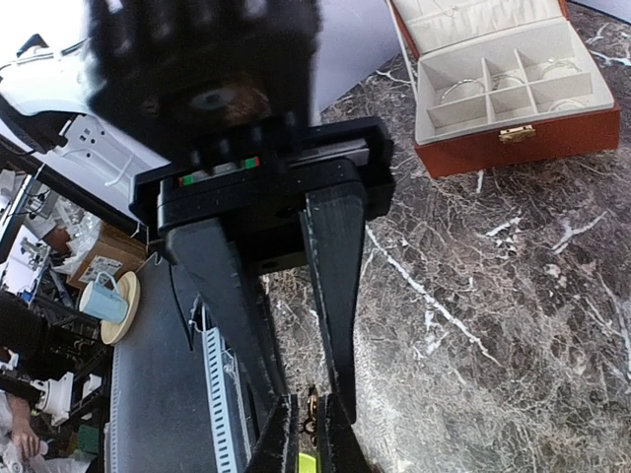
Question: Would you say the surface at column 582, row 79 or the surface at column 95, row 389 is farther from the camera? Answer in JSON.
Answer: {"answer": "surface at column 95, row 389"}

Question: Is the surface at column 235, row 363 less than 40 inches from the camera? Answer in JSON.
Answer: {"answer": true}

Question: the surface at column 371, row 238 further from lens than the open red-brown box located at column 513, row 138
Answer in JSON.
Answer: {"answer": true}

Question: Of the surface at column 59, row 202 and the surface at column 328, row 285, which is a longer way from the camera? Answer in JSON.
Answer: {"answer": "surface at column 59, row 202"}

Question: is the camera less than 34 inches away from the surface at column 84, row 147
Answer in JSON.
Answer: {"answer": true}

